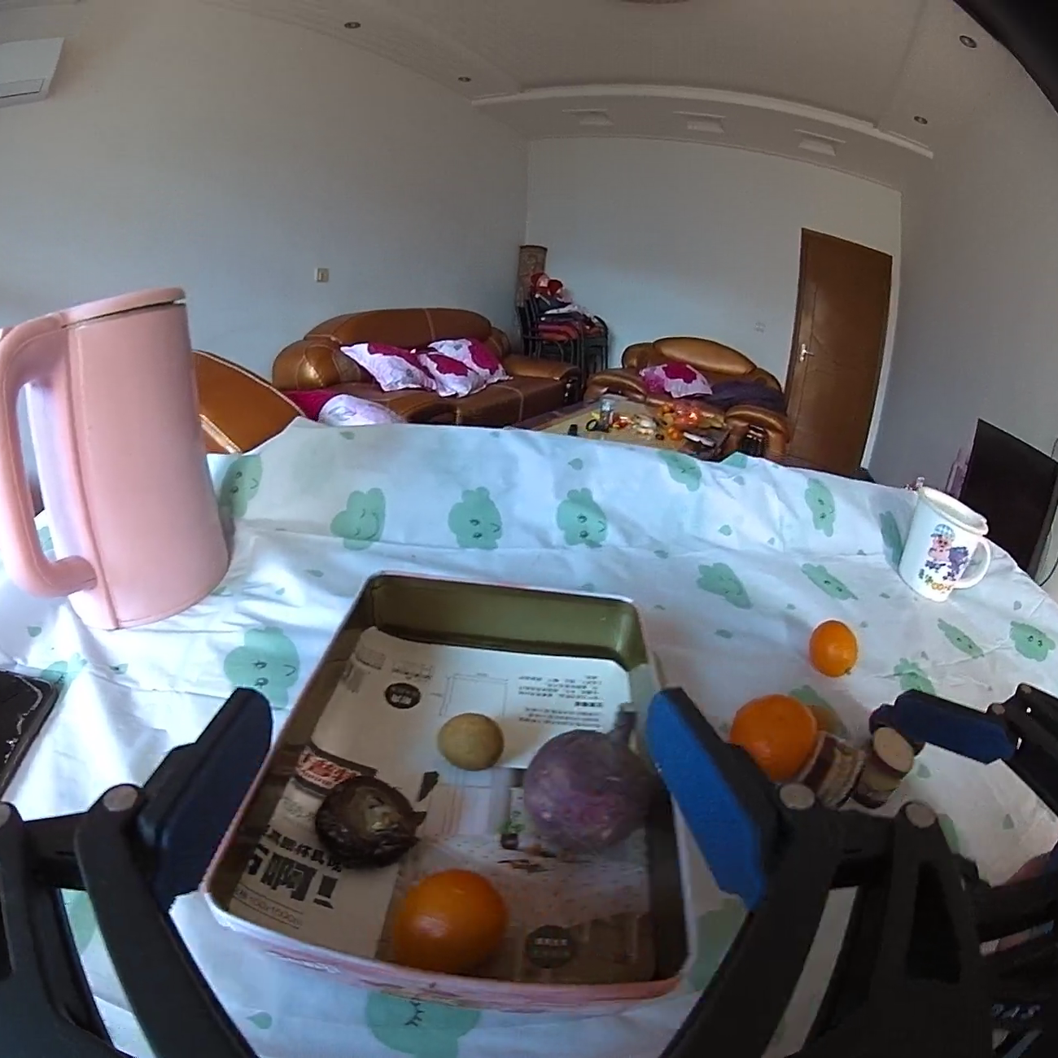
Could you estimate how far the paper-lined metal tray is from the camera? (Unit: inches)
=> approximately 10.5 in
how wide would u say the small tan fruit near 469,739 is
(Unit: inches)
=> approximately 1.1 in
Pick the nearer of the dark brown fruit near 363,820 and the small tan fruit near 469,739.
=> the dark brown fruit
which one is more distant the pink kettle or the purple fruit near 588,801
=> the pink kettle
